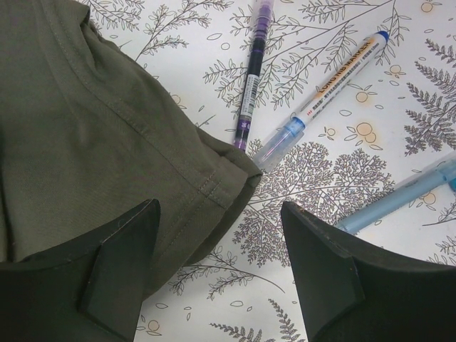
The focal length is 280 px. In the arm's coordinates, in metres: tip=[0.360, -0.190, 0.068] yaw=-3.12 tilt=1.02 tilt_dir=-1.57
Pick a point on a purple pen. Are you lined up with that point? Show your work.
Purple pen: at (263, 21)
Where the gripper would land, going straight down: (219, 207)
Gap right in the image ≈ 0.031 m
Gap up in the image ≈ 0.134 m
Image right, in the arm's axes = (cos(yaw), sin(yaw)) = (cos(-3.12), sin(-3.12)) = (-1.000, -0.022)
Image up, in the arm's axes = (-sin(yaw), cos(yaw)) = (0.022, -1.000)
Move = gap right × image right + gap up × image up = 0.031 × (-1.000, -0.022) + 0.134 × (0.022, -1.000) = (-0.028, -0.135) m
Target = tip + move = (0.360, -0.190) + (-0.028, -0.135) = (0.332, -0.325) m
Distance to move = √((-0.028)² + (-0.135)²) = 0.138 m
Lined up (within 0.02 m)? 0.138 ≥ 0.02, so no
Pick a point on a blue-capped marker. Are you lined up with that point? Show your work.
Blue-capped marker: at (269, 156)
Where the gripper would land, going straight down: (219, 207)
Gap right in the image ≈ 0.035 m
Gap up in the image ≈ 0.036 m
Image right, in the arm's axes = (cos(yaw), sin(yaw)) = (cos(-3.12), sin(-3.12)) = (-1.000, -0.022)
Image up, in the arm's axes = (-sin(yaw), cos(yaw)) = (0.022, -1.000)
Move = gap right × image right + gap up × image up = 0.035 × (-1.000, -0.022) + 0.036 × (0.022, -1.000) = (-0.034, -0.037) m
Target = tip + move = (0.360, -0.190) + (-0.034, -0.037) = (0.326, -0.227) m
Distance to move = √((-0.034)² + (-0.037)²) = 0.050 m
Lined up (within 0.02 m)? 0.050 ≥ 0.02, so no
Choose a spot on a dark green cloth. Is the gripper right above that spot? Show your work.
Dark green cloth: at (97, 142)
Where the gripper would land, going straight down: (219, 207)
Gap right in the image ≈ -0.075 m
Gap up in the image ≈ 0.040 m
Image right, in the arm's axes = (cos(yaw), sin(yaw)) = (cos(-3.12), sin(-3.12)) = (-1.000, -0.022)
Image up, in the arm's axes = (-sin(yaw), cos(yaw)) = (0.022, -1.000)
Move = gap right × image right + gap up × image up = -0.075 × (-1.000, -0.022) + 0.040 × (0.022, -1.000) = (0.076, -0.038) m
Target = tip + move = (0.360, -0.190) + (0.076, -0.038) = (0.436, -0.228) m
Distance to move = √(0.076² + (-0.038)²) = 0.085 m
Lined up (within 0.02 m)? 0.085 ≥ 0.02, so no
